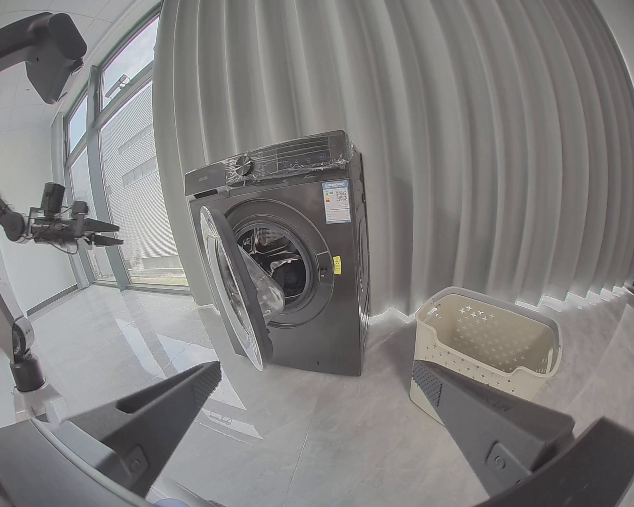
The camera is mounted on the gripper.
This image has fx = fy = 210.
### Does the basket at (492, 336) sit beyond the 1.1 metres mark from the camera? Write 1 for yes and 0 for no.
0

### Which has the larger distance to the camera, the spot at (143, 219) or the spot at (226, 87)?
The spot at (143, 219)

### Depth estimate for the spot at (363, 163), please.
0.857 metres

### The basket at (492, 336) from the spot at (202, 358), distance?
1.239 metres

